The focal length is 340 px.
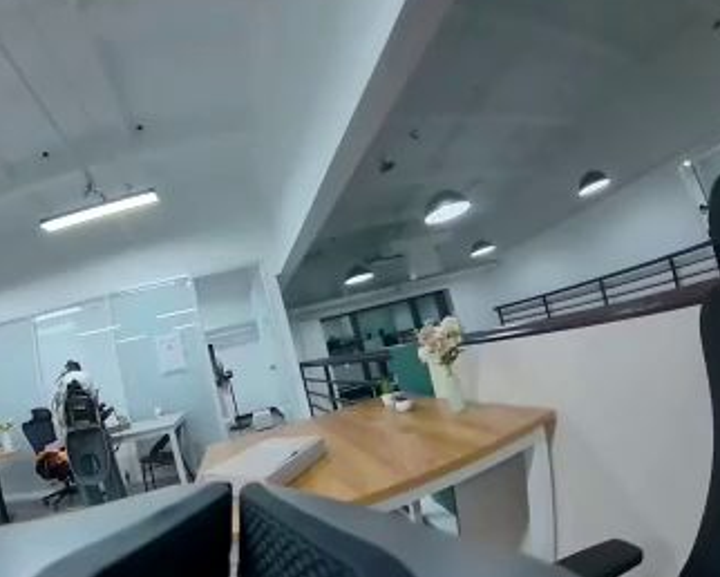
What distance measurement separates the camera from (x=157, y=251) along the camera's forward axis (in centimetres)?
377.0

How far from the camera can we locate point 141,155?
2991 mm

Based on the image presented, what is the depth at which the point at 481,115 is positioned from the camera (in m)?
4.383

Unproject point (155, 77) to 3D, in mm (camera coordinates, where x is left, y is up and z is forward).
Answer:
(1696, 2009, 2448)

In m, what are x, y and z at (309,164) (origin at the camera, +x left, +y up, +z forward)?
(0.333, 0.913, 2.431)

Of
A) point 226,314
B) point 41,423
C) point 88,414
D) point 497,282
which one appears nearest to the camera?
point 88,414

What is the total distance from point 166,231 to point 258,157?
152.6 cm

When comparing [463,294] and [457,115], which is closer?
[457,115]

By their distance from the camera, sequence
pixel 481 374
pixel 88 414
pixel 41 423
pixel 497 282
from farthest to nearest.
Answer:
1. pixel 497 282
2. pixel 41 423
3. pixel 88 414
4. pixel 481 374

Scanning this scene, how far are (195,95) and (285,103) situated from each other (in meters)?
1.146

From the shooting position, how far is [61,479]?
239.2cm

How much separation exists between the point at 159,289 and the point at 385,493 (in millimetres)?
3943

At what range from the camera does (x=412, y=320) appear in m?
6.433

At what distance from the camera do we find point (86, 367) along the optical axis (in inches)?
122.21

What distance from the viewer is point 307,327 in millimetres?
5875

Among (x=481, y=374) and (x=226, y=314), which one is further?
(x=226, y=314)

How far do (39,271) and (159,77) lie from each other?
9.882 ft

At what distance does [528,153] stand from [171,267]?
19.648ft

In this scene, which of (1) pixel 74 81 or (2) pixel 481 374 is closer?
(2) pixel 481 374

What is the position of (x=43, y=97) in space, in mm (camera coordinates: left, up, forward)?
(2594, 1838, 1921)

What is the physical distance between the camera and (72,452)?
1752mm

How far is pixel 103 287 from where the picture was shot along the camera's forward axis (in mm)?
3403

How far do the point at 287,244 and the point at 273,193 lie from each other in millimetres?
657
